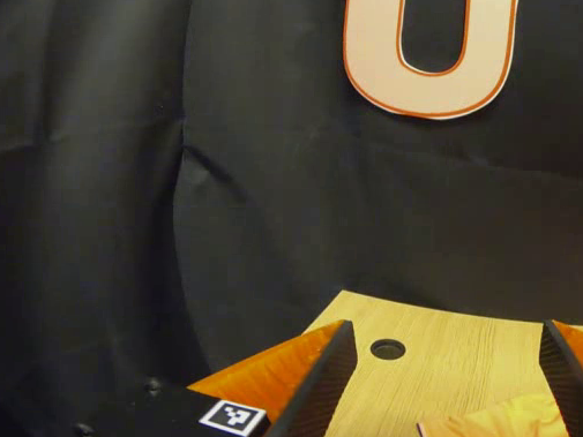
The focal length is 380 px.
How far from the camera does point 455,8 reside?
1.385ft

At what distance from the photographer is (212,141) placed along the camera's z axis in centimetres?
66.9

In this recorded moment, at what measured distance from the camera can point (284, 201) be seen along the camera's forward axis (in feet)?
2.26

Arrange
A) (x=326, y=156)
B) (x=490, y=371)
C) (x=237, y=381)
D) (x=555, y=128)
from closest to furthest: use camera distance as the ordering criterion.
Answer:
(x=237, y=381), (x=555, y=128), (x=490, y=371), (x=326, y=156)

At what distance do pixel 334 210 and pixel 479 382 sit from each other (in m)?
0.42

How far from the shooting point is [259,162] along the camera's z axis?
2.198 ft

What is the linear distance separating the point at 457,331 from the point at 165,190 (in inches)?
23.54

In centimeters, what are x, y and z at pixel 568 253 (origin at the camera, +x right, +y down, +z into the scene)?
(42.3, 7.8, 45.9)

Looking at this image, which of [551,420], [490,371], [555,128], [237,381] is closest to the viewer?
[237,381]

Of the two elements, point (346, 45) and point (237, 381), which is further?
point (346, 45)

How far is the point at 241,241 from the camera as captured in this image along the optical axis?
72.4cm

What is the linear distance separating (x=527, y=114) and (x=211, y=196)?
0.57 m

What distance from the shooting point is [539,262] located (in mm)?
498

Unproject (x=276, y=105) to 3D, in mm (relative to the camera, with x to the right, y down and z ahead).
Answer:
(-36, -221, 636)

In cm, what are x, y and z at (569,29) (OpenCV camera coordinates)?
(34.4, -28.7, 32.0)

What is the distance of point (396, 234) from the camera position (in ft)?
2.10

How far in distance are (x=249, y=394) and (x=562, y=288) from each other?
1.987ft

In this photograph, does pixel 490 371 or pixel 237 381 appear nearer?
pixel 237 381

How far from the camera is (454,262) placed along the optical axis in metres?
0.60

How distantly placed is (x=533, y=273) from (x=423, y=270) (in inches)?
7.97

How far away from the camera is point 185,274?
0.75 metres

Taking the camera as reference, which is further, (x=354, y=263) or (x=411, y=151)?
(x=354, y=263)

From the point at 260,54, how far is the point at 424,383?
0.66 metres
